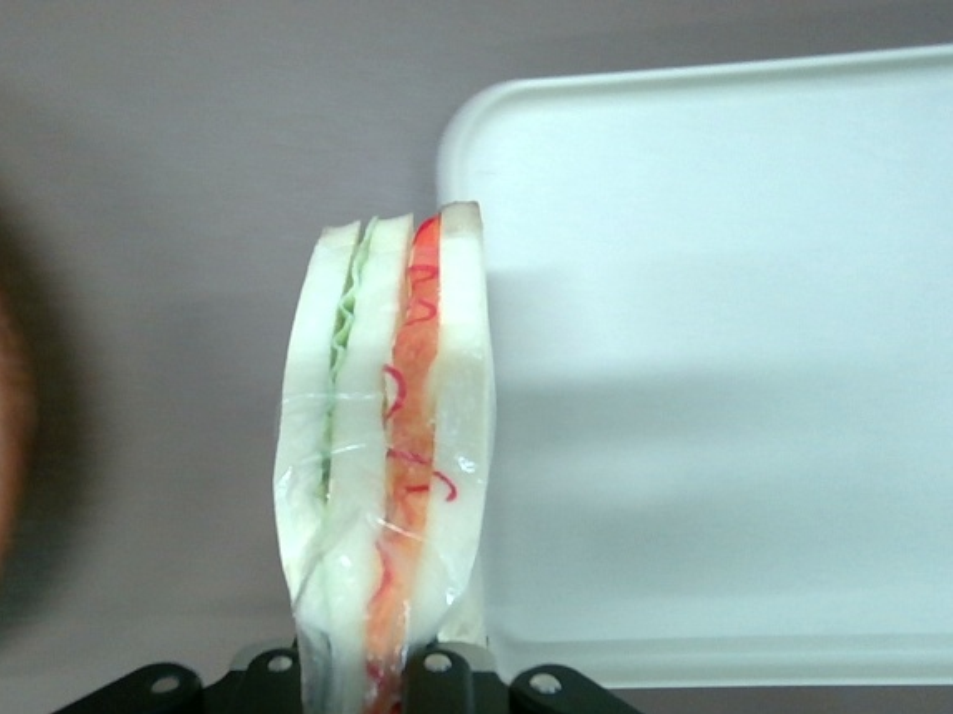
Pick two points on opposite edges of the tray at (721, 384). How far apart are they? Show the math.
Real span ≈ 26.9 cm
Edges: (694, 68), (698, 686)
Span in the image = sqrt((698 - 694)^2 + (686 - 68)^2) = 618 px
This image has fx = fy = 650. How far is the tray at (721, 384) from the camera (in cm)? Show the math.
Distance from the camera = focal length * real span / span in the image = 650 * 26.9 / 618 = 28.3 cm
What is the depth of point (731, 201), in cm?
25.9
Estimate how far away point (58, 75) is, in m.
0.271
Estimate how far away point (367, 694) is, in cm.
11.5
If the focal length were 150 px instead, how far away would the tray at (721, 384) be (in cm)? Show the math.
Distance from the camera = focal length * real span / span in the image = 150 * 26.9 / 618 = 6.5 cm
